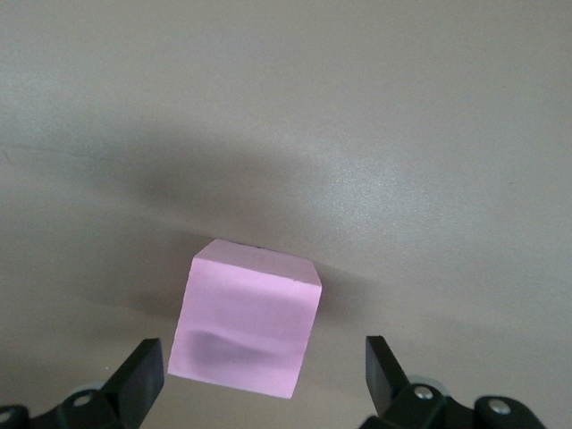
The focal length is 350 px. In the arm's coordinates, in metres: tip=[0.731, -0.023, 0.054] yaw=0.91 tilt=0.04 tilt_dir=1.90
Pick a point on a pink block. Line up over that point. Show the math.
Pink block: at (251, 299)
Where the gripper would land: (265, 339)
Error right in the image ~ -0.006 m
Error up in the image ~ 0.019 m
Image right, in the arm's axes = (cos(yaw), sin(yaw)) = (cos(0.91), sin(0.91)) = (0.614, 0.790)
Image up, in the arm's axes = (-sin(yaw), cos(yaw)) = (-0.790, 0.614)
Move = error right * image right + error up * image up = -0.006 * (0.614, 0.790) + 0.019 * (-0.790, 0.614) = (-0.019, 0.007) m
New position = tip + move = (0.731, -0.023) + (-0.019, 0.007) = (0.712, -0.016) m
Distance to move = sqrt((-0.019)**2 + 0.007**2) = 0.02025 m
Lined up before moving (within 0.02 m)? 0.02025 >= 0.02, so no
